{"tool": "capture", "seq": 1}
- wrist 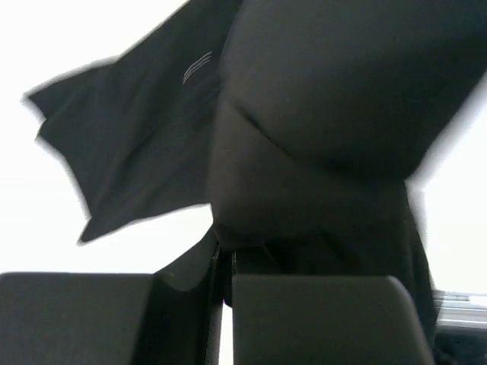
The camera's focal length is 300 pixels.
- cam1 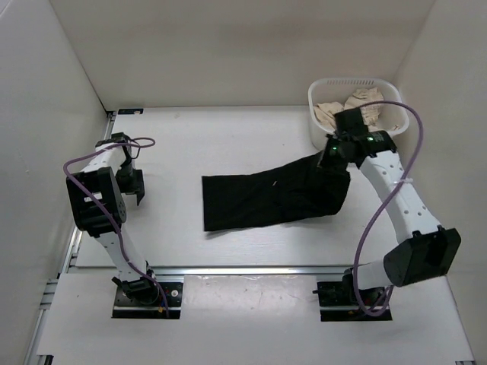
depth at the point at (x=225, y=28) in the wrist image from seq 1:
27.2 centimetres
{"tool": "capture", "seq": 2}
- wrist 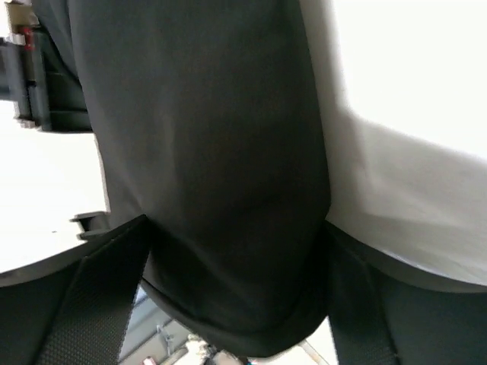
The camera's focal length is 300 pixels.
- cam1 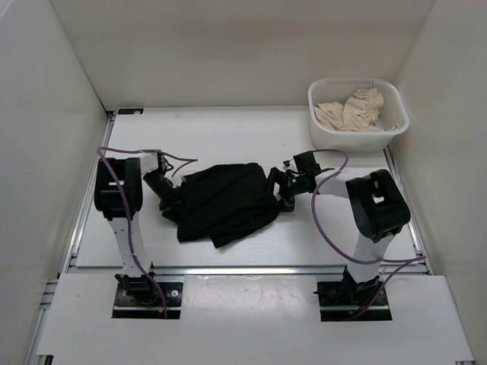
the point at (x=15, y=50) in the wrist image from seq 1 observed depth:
37.7 centimetres
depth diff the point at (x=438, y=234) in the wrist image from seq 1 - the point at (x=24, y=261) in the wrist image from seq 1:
-25.8 centimetres
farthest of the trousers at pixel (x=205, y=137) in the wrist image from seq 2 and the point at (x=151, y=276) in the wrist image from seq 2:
the point at (x=151, y=276) in the wrist image from seq 2
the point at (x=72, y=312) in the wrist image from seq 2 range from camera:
8.1 centimetres
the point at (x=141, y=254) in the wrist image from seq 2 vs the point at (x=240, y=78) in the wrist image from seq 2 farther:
the point at (x=141, y=254) in the wrist image from seq 2
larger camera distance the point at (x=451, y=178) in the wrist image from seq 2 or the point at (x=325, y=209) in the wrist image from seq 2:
the point at (x=325, y=209) in the wrist image from seq 2
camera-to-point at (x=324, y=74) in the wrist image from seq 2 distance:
9.0 centimetres
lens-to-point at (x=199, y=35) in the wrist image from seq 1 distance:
27.7 centimetres
